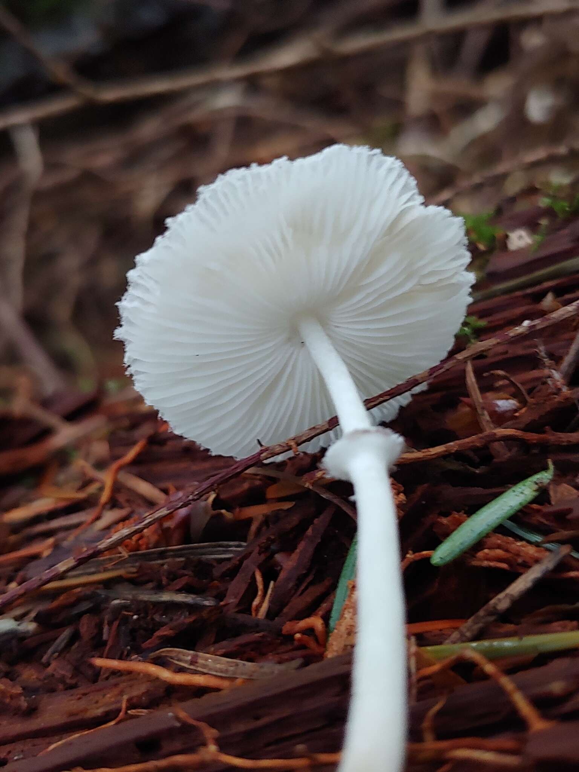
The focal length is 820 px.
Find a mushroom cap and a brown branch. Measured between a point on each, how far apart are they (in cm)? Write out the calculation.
Mushroom cap: at (285, 277), depth ~ 7.0 cm
Brown branch: at (506, 598), depth ~ 6.4 cm
Difference across the image ~ 3.1 cm
Depth difference = 7.0 - 6.4 = 0.6 cm
Distance = sqrt(difference across the image**2 + depth difference**2) = sqrt(3.1**2 + 0.6**2) = 3.2 cm
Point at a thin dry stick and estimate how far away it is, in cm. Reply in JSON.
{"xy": [164, 674], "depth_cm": 6.8}
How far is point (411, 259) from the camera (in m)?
0.073
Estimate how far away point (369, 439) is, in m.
0.065
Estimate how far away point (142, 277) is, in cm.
6.7
